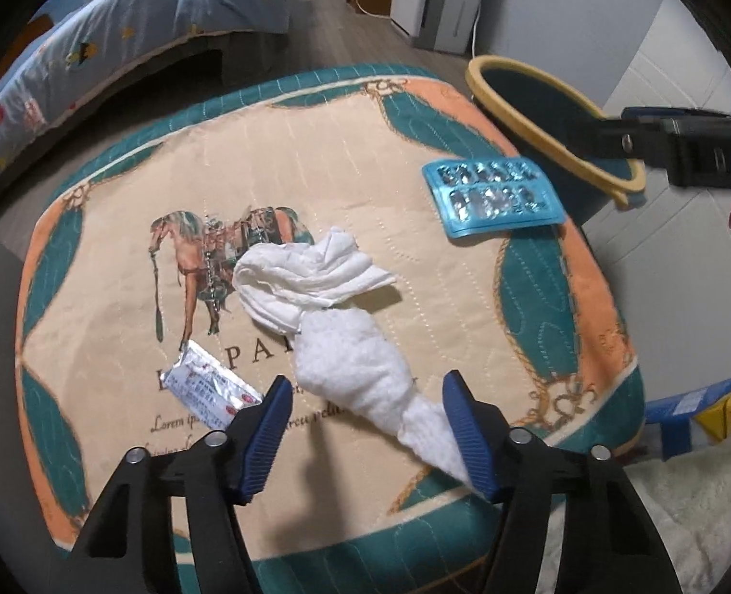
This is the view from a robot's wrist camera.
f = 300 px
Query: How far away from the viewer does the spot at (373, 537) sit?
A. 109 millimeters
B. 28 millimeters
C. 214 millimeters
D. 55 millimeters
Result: A
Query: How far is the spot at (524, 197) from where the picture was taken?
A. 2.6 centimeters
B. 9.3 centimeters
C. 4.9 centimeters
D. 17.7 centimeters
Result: D
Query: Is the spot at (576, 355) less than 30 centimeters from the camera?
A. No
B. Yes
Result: B
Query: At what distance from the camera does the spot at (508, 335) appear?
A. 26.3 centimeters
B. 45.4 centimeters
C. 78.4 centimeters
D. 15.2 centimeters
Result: D
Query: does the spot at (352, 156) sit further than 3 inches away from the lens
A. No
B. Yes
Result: B
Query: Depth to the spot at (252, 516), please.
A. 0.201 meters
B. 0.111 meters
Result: B
